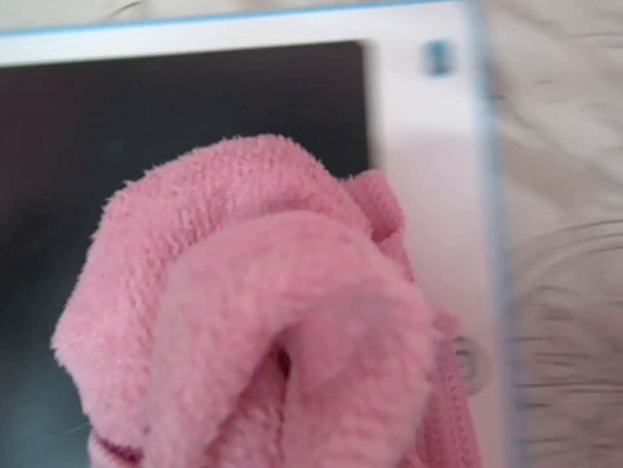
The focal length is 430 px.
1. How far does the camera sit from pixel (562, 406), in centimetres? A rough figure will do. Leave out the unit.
11
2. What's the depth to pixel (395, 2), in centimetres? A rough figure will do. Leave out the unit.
13
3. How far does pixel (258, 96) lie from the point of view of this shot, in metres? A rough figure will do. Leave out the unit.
0.12
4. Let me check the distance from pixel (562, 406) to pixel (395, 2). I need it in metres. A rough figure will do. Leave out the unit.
0.11
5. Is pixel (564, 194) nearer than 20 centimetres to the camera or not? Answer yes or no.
Yes.
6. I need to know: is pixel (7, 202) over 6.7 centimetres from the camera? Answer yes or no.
Yes.
